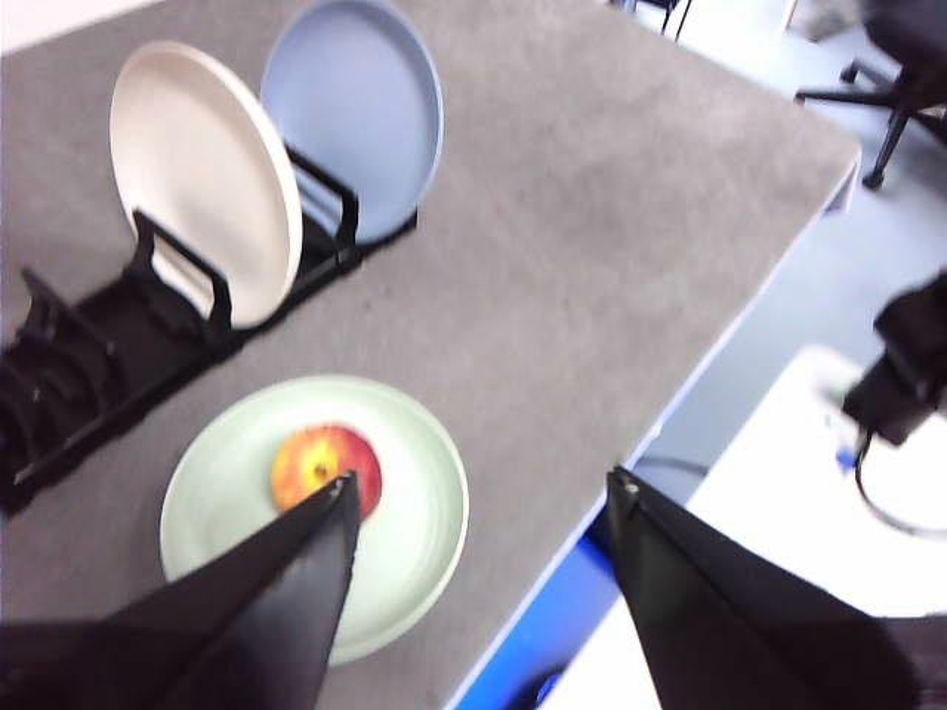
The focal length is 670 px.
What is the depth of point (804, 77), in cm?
253.8
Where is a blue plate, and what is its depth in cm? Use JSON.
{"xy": [349, 92], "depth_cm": 59.3}
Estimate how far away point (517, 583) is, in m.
0.464
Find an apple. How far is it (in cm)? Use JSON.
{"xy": [314, 454], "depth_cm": 42.8}
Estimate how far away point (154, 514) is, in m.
0.460
